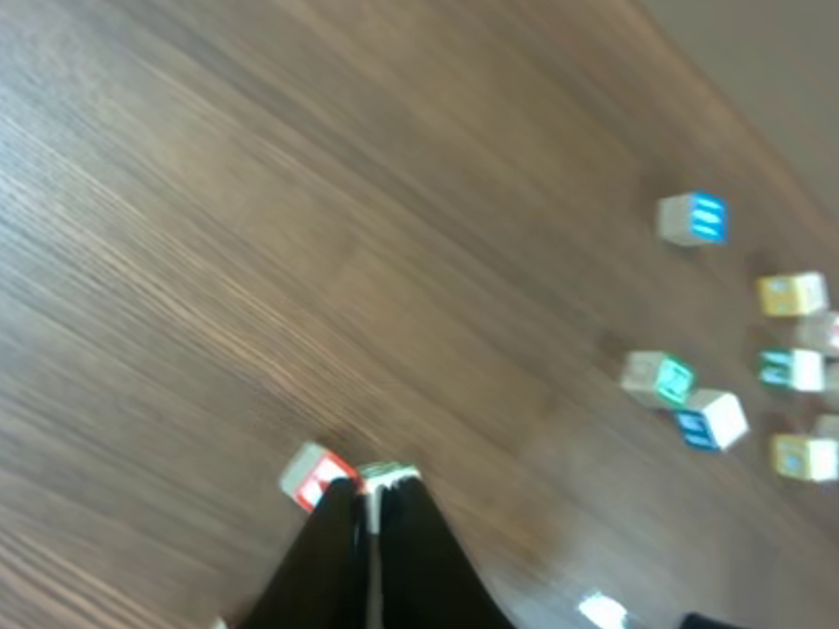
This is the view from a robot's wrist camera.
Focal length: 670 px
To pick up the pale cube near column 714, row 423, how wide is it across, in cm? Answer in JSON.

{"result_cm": 4.5}

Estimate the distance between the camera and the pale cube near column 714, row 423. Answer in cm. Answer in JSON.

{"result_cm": 45.1}

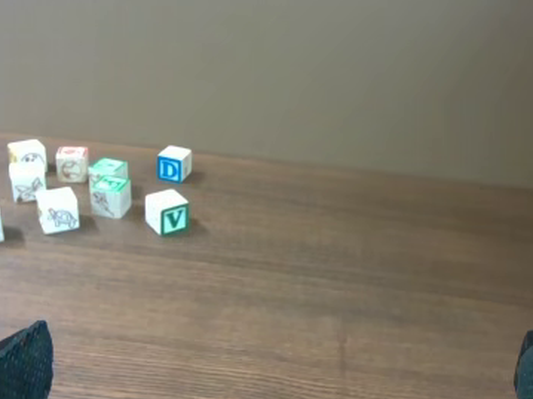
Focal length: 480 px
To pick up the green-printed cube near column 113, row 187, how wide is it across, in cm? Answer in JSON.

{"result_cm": 3.7}

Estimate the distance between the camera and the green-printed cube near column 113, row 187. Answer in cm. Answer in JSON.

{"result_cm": 45.3}

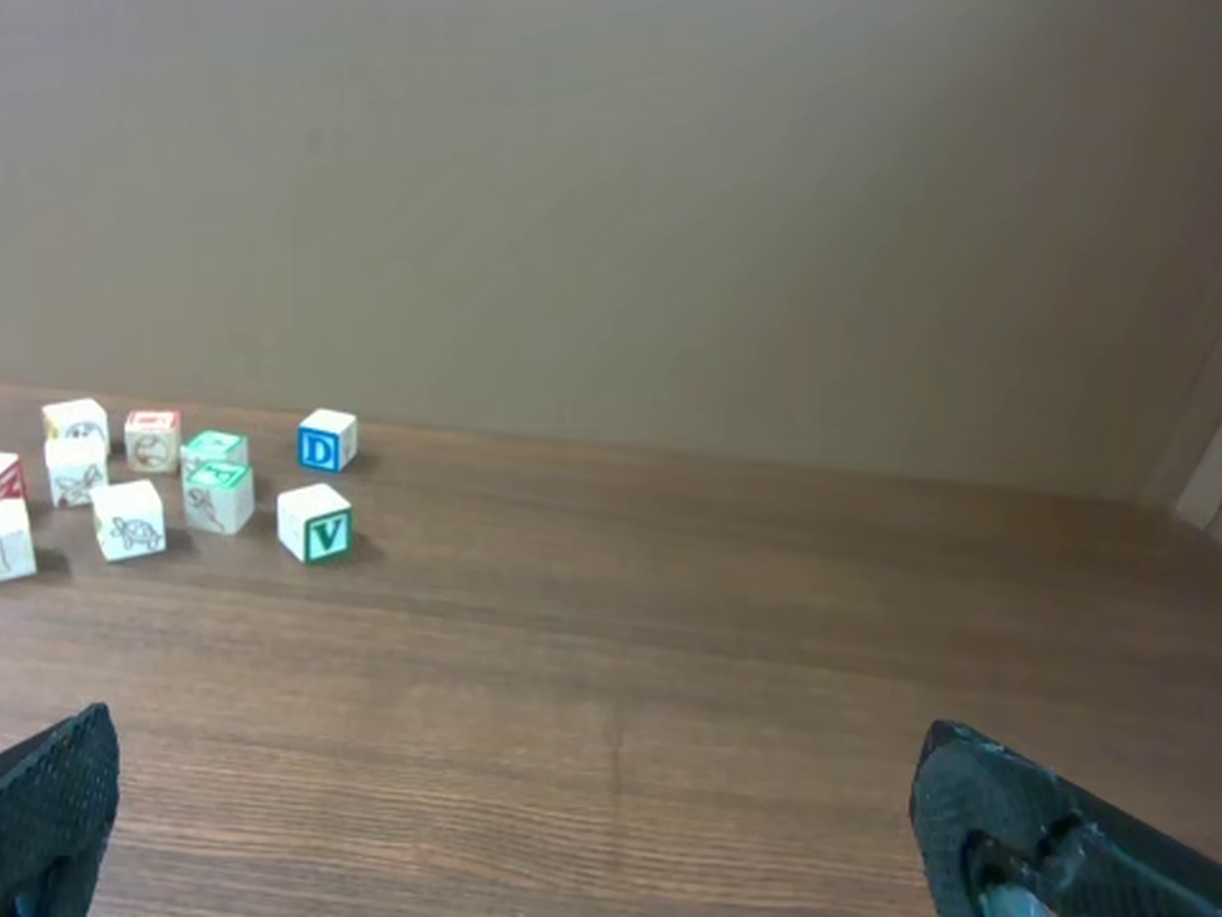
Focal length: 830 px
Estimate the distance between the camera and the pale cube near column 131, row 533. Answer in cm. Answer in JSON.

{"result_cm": 42.9}

